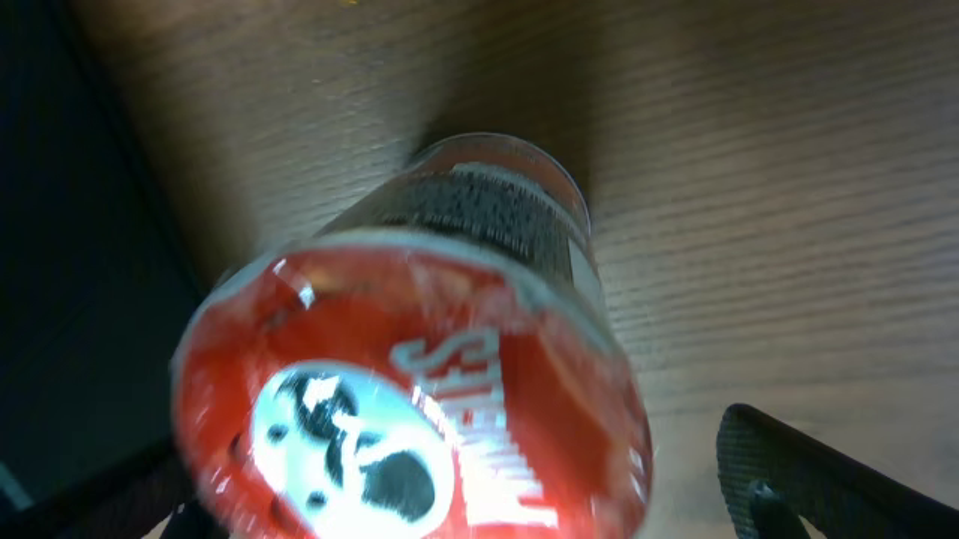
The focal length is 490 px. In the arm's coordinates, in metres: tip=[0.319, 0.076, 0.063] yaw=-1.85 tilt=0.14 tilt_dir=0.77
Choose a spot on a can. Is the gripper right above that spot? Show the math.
Can: at (408, 404)
Where the gripper would land: (503, 291)
Offset right in the image ≈ -0.005 m
Offset up in the image ≈ 0.029 m (measured in the arm's xy plane; from this camera angle, the point appears below the landing spot)
Image right, in the arm's axes = (cos(yaw), sin(yaw)) = (cos(-1.85), sin(-1.85)) = (-0.276, -0.961)
Image up, in the arm's axes = (-sin(yaw), cos(yaw)) = (0.961, -0.276)
Move = offset right * image right + offset up * image up = -0.005 * (-0.276, -0.961) + 0.029 * (0.961, -0.276) = (0.029, -0.003) m
New position = tip + move = (0.319, 0.076) + (0.029, -0.003) = (0.348, 0.073) m
Distance to move = sqrt(0.029^2 + (-0.003)^2) = 0.029 m
Lined up (within 0.02 m)? 0.029 >= 0.02, so no
